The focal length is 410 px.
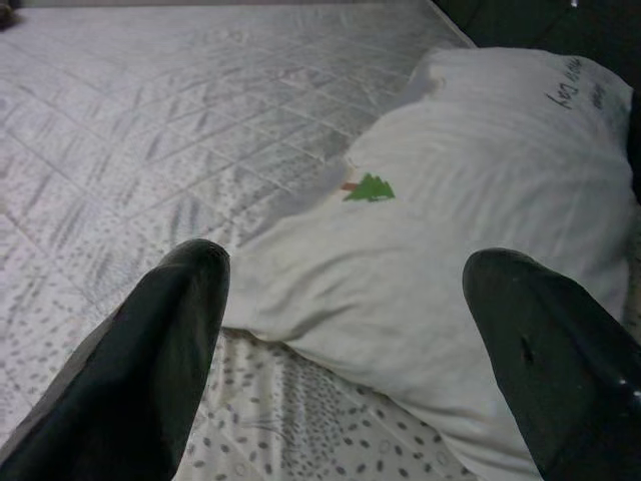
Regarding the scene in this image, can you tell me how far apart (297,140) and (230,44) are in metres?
0.49

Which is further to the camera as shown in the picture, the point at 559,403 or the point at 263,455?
the point at 263,455

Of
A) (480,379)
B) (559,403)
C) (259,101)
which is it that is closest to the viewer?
(559,403)

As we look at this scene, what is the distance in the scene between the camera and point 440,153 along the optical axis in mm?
402

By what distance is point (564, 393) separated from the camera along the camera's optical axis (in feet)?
0.21

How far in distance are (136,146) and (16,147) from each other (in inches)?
8.06

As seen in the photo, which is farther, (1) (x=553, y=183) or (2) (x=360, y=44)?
(2) (x=360, y=44)

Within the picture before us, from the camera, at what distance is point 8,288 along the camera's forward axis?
18.88 inches

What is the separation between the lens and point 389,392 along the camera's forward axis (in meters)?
0.34

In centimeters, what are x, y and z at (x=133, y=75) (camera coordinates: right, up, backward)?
(-41.8, 36.9, -89.2)

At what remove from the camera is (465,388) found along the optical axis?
31.3 cm

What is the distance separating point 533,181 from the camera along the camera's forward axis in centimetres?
38.1

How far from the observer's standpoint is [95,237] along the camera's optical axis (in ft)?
1.76

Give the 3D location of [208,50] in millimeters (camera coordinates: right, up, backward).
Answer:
(-281, 474, -997)

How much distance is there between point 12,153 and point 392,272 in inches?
27.18

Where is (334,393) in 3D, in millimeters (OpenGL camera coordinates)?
(11, -146, -391)

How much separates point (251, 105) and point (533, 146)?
0.55 meters

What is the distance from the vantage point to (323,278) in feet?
1.19

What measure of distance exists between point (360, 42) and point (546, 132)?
747 millimetres

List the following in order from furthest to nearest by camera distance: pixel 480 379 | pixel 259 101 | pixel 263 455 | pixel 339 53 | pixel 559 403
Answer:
pixel 339 53, pixel 259 101, pixel 263 455, pixel 480 379, pixel 559 403

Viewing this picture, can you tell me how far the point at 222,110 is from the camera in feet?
2.57

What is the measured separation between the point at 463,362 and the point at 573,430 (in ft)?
0.88

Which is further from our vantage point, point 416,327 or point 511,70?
point 511,70
